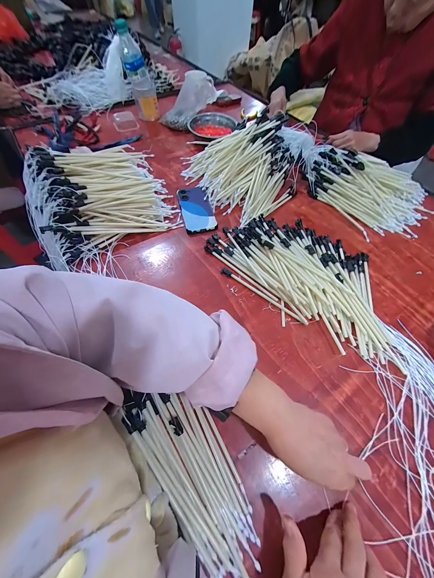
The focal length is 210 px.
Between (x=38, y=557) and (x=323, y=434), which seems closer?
(x=38, y=557)

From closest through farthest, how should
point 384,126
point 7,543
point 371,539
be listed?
1. point 7,543
2. point 371,539
3. point 384,126

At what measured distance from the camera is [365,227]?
535 mm

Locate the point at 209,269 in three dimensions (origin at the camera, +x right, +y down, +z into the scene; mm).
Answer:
(-15, -43, 456)

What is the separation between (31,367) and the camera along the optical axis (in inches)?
5.24

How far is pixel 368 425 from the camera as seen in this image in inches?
12.52

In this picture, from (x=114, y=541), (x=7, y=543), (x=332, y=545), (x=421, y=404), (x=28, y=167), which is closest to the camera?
(x=7, y=543)

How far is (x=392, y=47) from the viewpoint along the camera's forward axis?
0.599 m

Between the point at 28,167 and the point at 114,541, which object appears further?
the point at 28,167

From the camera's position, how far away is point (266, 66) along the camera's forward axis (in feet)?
4.091

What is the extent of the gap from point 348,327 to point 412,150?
0.833 m

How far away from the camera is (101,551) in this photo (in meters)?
0.153

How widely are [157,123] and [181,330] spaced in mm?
912

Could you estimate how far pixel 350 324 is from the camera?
1.290ft

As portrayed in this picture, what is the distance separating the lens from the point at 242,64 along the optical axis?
4.454 ft

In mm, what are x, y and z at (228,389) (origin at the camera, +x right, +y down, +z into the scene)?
(13, 111, 229)

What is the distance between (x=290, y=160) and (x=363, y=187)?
8.45 inches

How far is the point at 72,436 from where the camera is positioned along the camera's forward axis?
0.162 meters

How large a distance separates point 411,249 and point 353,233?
0.446ft

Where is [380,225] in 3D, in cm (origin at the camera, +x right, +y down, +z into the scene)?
(42.5, -16.5, 53.9)

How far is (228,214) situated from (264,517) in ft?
1.858

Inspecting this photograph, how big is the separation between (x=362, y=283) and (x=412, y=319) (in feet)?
0.374
